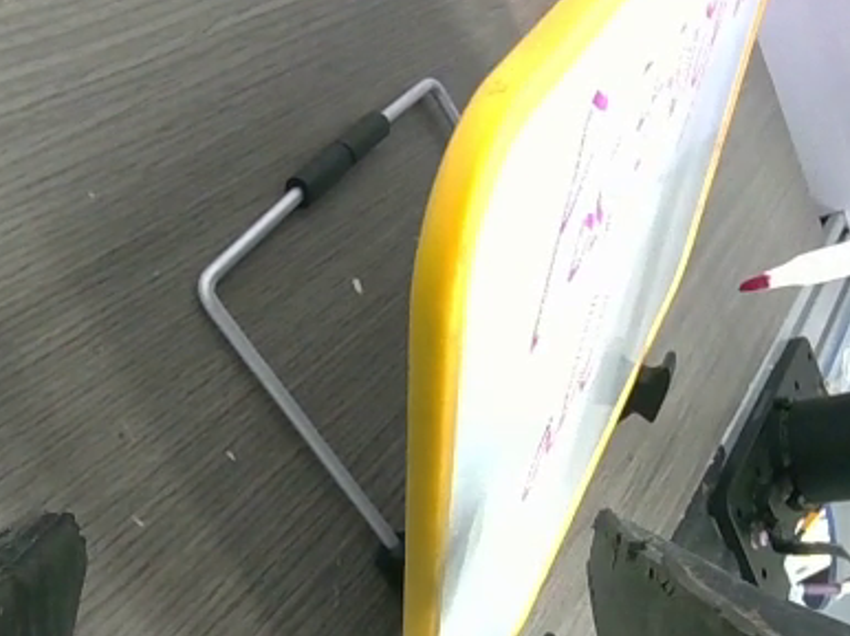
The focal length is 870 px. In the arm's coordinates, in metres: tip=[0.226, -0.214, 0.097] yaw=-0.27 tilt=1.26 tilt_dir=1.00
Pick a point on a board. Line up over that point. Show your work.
Board: pixel (580, 161)
Where the gripper would land: (335, 535)
Offset right in the picture ≈ 0.011 m
Offset up in the picture ≈ 0.057 m
Picture right, in the arm's axes = (cos(yaw), sin(yaw)) = (cos(-0.27), sin(-0.27)) = (0.964, -0.267)
Picture up, in the arm's axes = (-sin(yaw), cos(yaw)) = (0.267, 0.964)
Move = offset right × picture right + offset up × picture up = 0.011 × (0.964, -0.267) + 0.057 × (0.267, 0.964) = (0.026, 0.052) m
New position = tip + move = (0.226, -0.214) + (0.026, 0.052) = (0.252, -0.162) m
Length of the move = √(0.026² + 0.052²) = 0.058 m
Lined up before the move (within 0.02 m)? 0.058 ≥ 0.02, so no
